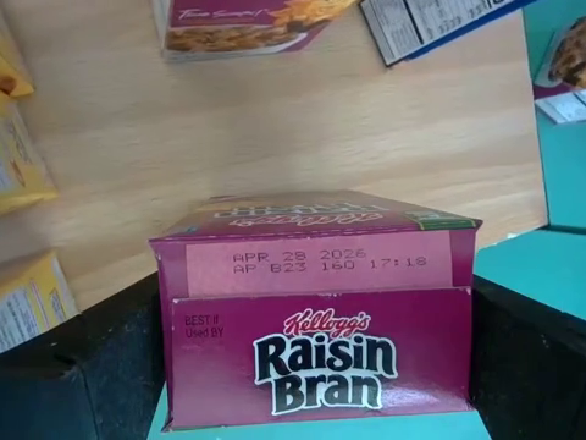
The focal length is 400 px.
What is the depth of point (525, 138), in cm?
27.5
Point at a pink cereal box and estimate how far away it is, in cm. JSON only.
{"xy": [230, 28], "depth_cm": 16.3}
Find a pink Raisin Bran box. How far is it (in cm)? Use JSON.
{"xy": [314, 279], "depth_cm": 8.7}
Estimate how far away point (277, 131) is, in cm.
21.4
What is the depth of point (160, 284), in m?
0.085
